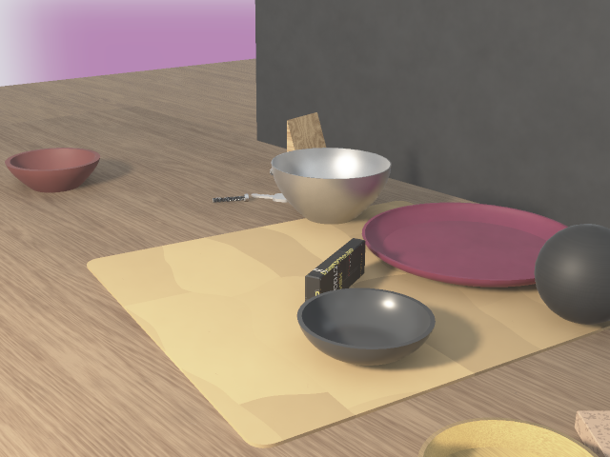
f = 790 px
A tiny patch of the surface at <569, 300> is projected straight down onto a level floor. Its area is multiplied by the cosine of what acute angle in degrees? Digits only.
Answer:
77
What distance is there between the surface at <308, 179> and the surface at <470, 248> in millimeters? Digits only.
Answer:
147
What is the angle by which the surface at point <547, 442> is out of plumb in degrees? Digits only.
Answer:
2
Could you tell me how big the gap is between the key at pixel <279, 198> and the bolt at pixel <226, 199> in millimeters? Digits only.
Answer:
10
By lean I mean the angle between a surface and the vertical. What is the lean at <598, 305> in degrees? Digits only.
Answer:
14
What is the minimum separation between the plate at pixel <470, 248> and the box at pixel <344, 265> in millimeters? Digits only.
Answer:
11
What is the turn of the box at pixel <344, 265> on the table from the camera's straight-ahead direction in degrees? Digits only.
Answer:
26
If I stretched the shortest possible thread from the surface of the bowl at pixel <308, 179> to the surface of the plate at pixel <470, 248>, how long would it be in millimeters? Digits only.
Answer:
15
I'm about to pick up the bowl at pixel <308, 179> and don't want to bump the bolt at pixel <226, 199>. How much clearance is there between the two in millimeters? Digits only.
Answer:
50
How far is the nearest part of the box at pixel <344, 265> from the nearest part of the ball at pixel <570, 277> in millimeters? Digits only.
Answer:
127
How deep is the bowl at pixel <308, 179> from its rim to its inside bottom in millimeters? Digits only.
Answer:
48
